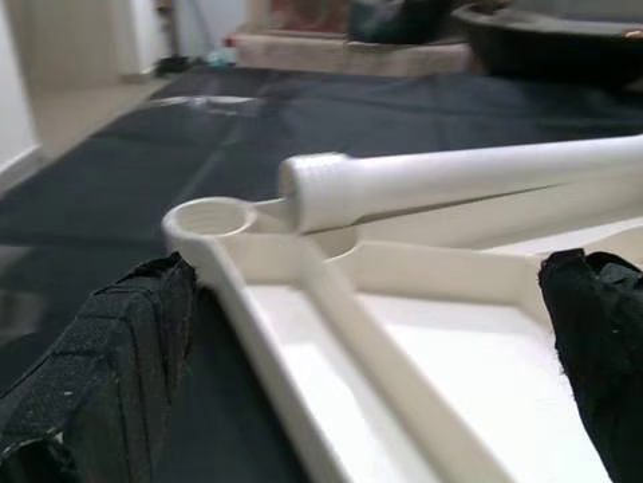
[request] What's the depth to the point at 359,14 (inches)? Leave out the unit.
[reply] 42.9
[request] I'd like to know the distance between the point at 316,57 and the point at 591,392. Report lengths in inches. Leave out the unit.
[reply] 43.7
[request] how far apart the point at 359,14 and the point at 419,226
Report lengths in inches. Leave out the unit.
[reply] 34.5
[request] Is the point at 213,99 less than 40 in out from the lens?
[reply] Yes.
